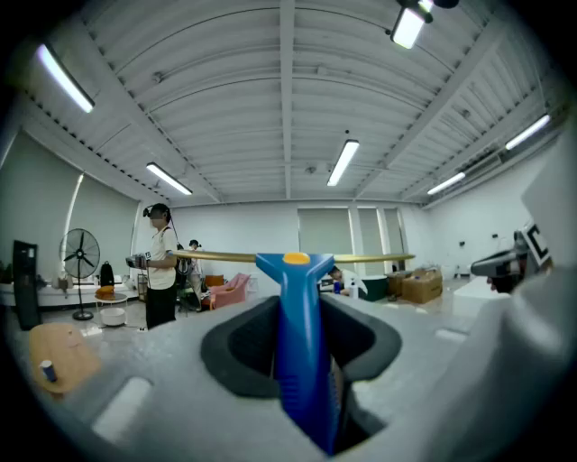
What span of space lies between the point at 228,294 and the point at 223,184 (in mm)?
2348

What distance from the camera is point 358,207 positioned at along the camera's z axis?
3.809 meters

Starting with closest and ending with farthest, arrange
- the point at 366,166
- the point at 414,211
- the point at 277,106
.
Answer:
the point at 277,106, the point at 366,166, the point at 414,211

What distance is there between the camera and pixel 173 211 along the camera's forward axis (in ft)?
11.006

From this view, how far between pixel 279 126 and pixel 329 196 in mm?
2288

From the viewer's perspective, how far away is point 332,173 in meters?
2.272

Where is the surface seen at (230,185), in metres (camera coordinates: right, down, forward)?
(-1.511, -1.017, 2.928)

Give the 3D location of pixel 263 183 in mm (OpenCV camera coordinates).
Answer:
(-719, -1041, 2997)

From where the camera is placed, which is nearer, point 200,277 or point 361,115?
point 361,115

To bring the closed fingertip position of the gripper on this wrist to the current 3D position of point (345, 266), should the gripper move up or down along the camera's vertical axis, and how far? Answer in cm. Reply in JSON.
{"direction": "down", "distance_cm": 96.1}

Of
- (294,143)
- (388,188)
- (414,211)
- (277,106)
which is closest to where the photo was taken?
(277,106)

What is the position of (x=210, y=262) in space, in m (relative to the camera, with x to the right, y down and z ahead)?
(-2.180, 0.859, 3.136)

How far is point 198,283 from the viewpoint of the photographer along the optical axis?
2.428 metres

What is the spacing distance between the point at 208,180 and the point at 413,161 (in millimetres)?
4385

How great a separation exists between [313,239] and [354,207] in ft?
5.067

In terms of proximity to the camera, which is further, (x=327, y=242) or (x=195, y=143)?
(x=327, y=242)

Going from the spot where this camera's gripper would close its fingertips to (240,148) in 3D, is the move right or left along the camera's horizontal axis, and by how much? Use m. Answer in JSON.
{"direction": "left", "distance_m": 0.873}

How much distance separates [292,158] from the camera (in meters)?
2.222

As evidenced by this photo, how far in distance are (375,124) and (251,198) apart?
9.995ft

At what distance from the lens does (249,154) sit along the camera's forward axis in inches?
80.61

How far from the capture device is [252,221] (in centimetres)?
346.5

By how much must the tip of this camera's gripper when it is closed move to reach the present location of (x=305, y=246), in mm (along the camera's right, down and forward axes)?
(253, 409, 3374)

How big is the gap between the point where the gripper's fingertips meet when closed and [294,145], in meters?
2.273

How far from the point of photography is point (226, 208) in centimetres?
349.4

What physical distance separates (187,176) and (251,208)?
1.753 metres

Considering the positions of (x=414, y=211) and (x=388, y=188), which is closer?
(x=388, y=188)

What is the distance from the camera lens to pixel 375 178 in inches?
100.92
